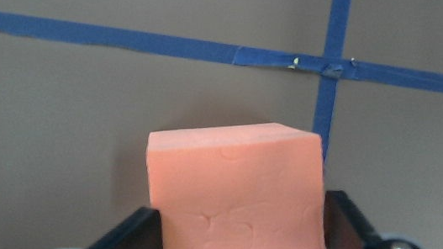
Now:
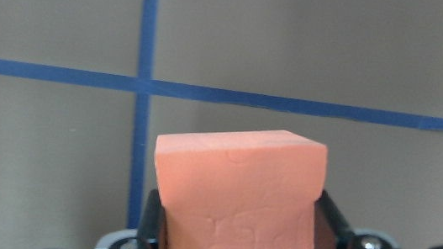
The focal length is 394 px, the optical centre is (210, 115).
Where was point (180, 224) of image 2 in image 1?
moved
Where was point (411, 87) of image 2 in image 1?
[222, 4]
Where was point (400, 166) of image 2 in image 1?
[209, 120]
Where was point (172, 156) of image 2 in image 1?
moved
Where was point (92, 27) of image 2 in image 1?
out of view
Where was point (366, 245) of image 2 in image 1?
on the gripper
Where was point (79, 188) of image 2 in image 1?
out of view
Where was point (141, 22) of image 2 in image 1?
out of view
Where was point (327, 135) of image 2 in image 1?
[96, 74]
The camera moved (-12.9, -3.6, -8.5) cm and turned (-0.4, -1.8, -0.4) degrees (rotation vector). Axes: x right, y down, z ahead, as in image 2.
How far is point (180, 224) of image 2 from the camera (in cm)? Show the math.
Match in image 1: it moved, so can't triangulate
Depth ≈ 14.1 cm
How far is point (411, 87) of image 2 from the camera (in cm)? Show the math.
Match in image 1: (222, 4)
Lens distortion: small
With the camera's turn undone = (222, 4) rotated by (0.4, 1.8, 0.4) degrees = (235, 1)
Parallax in x = 235 - 411 = -176 px
Pixels from centre = 235 - 210 = 25 px
Depth = (focal length × move right - pixels from centre × move ahead) / parallax = (394 × (-12.9) - 25 × (-8.5)) / (-176) = (-5082.6 - (-212.5)) / (-176) = -4870.1 / (-176) = 27.7 cm
